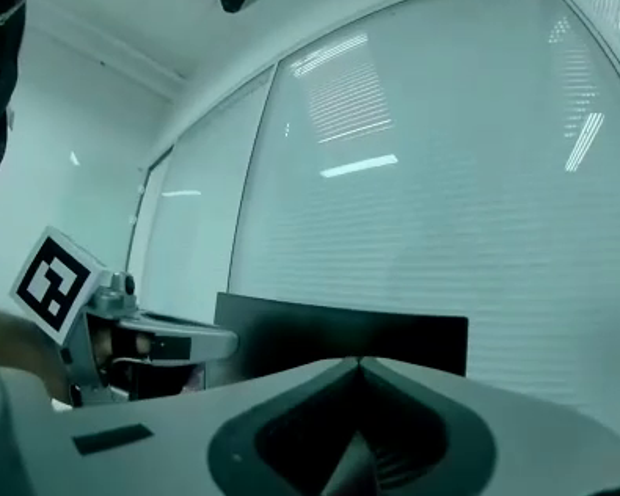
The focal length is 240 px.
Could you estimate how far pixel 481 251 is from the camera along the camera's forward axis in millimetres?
385

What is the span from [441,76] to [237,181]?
0.858m

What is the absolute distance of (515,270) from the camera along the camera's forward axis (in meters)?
0.336

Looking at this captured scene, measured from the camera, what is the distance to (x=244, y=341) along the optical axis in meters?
0.527

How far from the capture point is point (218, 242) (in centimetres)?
100.4

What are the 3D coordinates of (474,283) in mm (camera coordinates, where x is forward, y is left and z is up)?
(383, -313, -70)

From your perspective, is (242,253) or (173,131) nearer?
(242,253)

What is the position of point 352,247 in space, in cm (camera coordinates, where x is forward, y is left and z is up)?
(58.2, -10.5, 0.2)

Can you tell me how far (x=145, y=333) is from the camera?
6.86 inches

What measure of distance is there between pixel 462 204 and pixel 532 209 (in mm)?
144

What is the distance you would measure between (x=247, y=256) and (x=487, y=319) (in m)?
0.756

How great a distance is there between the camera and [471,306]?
379 mm

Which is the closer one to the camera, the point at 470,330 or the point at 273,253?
the point at 470,330

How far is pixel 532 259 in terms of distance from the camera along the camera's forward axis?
31.7 centimetres

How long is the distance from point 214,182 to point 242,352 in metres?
0.911

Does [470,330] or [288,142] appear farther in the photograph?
[288,142]

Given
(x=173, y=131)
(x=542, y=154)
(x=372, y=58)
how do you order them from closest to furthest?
(x=542, y=154) → (x=372, y=58) → (x=173, y=131)

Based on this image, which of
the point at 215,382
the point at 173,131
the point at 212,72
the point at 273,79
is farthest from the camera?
the point at 173,131

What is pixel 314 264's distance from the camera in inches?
25.62

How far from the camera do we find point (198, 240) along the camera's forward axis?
114.2 centimetres

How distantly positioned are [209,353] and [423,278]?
0.413 m

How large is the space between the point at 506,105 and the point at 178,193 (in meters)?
1.732

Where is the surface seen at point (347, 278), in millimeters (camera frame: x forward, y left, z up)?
(574, -91, -76)
